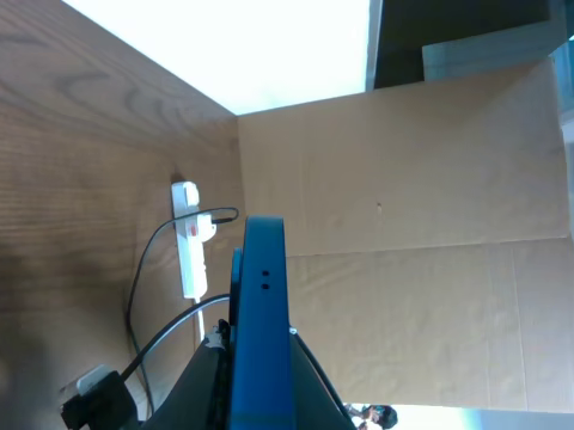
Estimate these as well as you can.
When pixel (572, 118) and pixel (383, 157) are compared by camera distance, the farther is pixel (572, 118).
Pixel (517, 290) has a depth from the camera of 947 mm.
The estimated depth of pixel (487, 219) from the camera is 951 mm.
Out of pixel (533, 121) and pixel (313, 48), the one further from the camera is pixel (533, 121).
